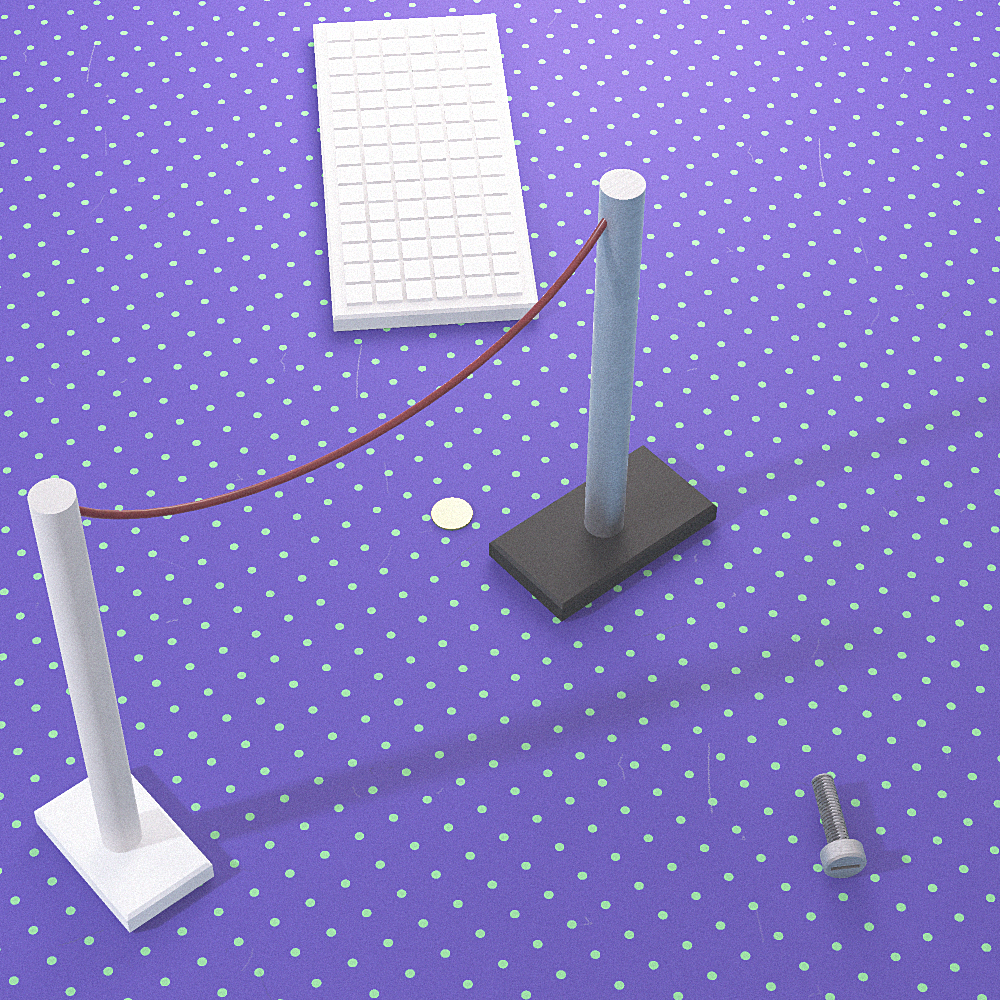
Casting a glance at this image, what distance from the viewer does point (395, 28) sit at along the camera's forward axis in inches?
66.60

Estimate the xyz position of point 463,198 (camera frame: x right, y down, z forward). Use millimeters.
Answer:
(-24, -198, 1573)

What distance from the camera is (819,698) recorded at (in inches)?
52.17

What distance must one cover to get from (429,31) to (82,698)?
711 mm

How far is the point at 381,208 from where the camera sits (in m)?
1.566

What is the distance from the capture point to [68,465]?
1438 mm

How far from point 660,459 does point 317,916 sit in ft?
1.183

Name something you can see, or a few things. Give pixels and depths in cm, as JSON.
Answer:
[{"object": "keyboard", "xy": [420, 174], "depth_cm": 159.3}]

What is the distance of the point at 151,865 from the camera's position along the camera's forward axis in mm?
1234

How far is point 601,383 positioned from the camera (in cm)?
128.9

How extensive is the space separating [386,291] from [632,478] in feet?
0.711

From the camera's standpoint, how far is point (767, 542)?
4.593 feet

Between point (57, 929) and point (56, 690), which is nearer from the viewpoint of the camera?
point (57, 929)

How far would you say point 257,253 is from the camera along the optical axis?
156.2 centimetres

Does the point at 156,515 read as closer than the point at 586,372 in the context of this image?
Yes

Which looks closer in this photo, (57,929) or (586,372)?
(57,929)

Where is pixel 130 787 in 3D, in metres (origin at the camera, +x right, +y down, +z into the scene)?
(-0.186, 0.145, 1.208)

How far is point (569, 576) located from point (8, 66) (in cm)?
61.4
